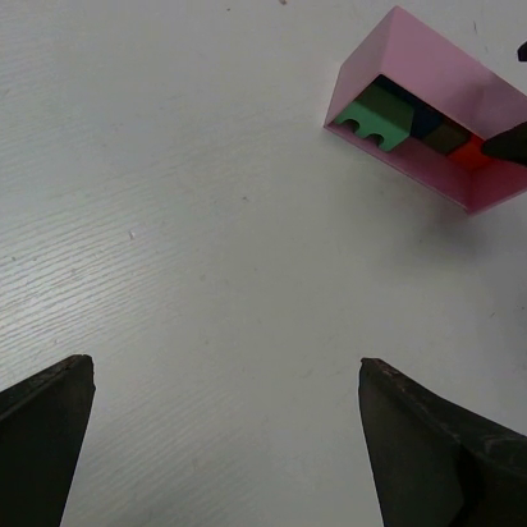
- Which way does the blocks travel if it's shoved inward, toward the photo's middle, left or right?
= left
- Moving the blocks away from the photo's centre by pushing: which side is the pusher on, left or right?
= left
